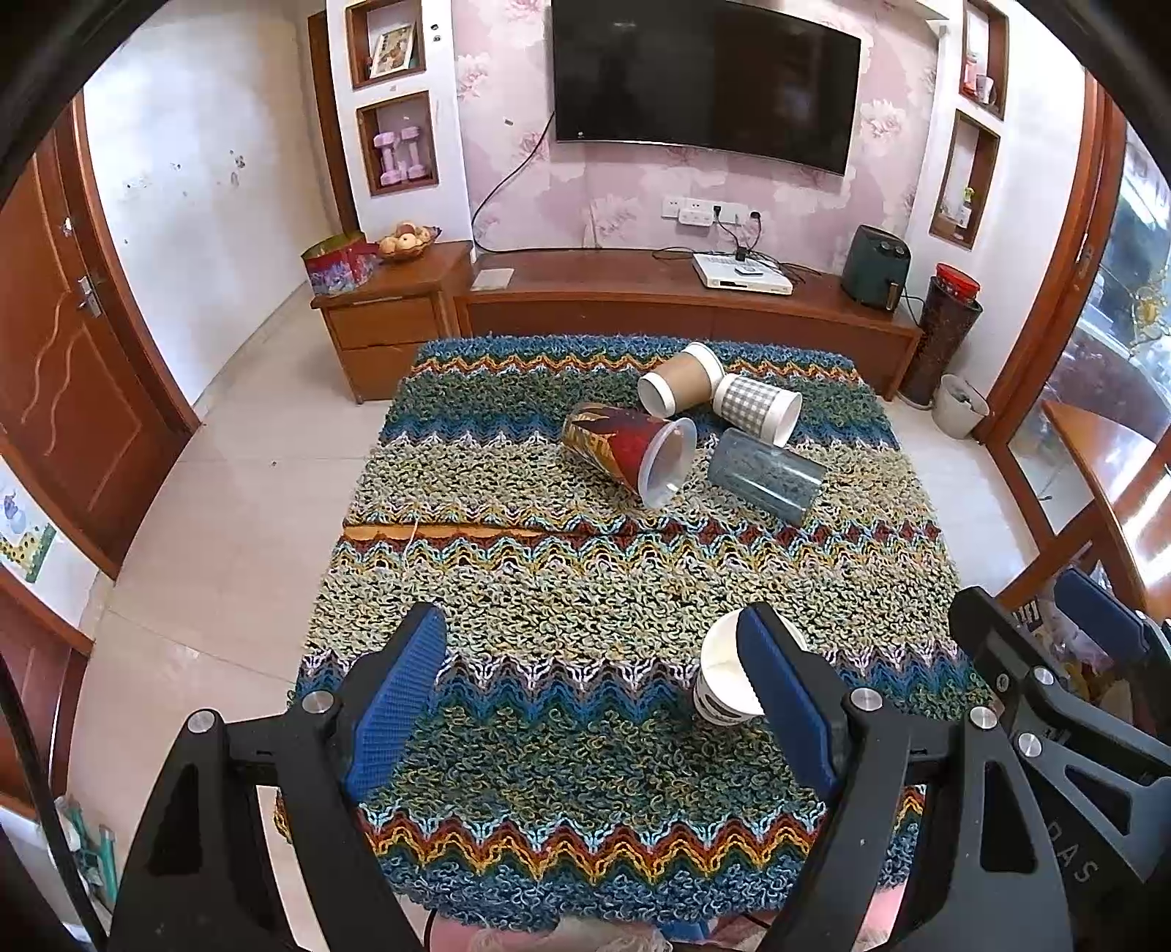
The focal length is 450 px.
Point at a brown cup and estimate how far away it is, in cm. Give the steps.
Pixel: (678, 378)
Endpoints: (666, 360), (695, 407)
Apparent size = √((695 − 666)² + (407 − 360)²) = 55 px
Actual size ≈ 6.1 cm
Depth = focal length × actual size / apparent size = 450 × 6.1 / 55 = 49.9 cm
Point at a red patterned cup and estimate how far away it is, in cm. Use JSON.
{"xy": [630, 451], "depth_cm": 39.0}
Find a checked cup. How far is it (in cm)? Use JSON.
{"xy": [758, 408], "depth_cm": 44.5}
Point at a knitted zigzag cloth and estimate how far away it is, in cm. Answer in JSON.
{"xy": [586, 586], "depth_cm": 38.1}
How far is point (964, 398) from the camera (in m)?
1.384
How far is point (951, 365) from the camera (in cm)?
146.5
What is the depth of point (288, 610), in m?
1.030
